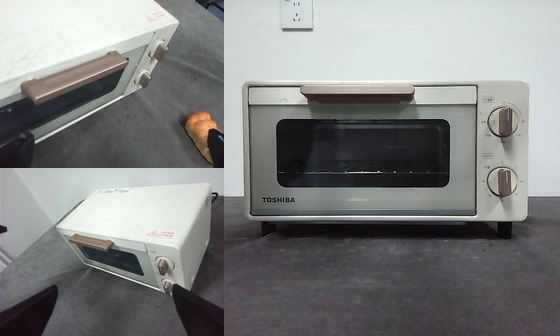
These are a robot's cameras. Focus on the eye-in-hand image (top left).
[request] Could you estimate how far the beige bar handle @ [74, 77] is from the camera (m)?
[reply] 0.285 m or so.
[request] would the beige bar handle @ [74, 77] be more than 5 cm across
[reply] No.
